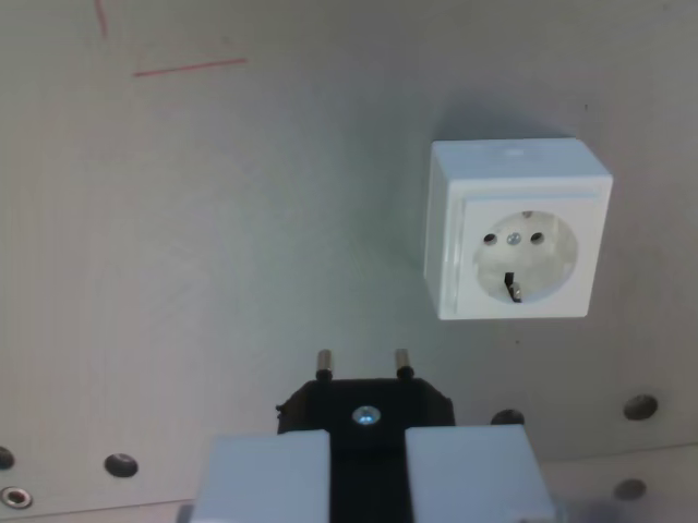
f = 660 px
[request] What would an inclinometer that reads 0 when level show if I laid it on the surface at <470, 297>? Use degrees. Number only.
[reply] 2
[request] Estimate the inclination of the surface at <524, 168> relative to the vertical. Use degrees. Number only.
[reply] 3
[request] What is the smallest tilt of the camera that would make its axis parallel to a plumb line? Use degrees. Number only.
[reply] 27
